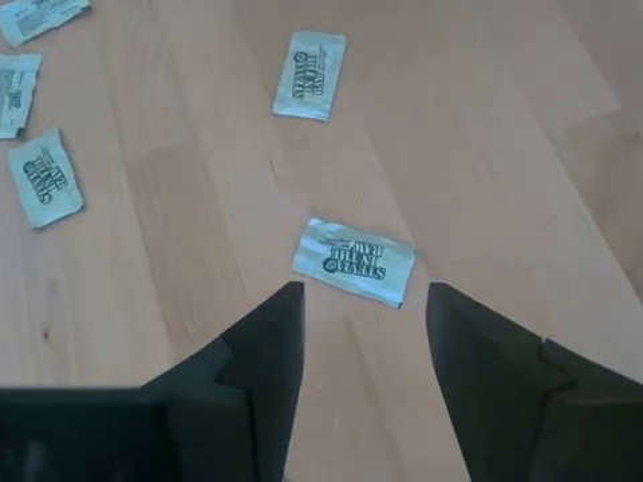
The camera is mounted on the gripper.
From where the picture was taken, the packets seen at (355, 261) is about 23.4 cm away.
From where the picture was taken, the point at (528, 141) is about 24.7 cm away.
From where the picture was taken, the point at (574, 296) is about 22.3 cm away.
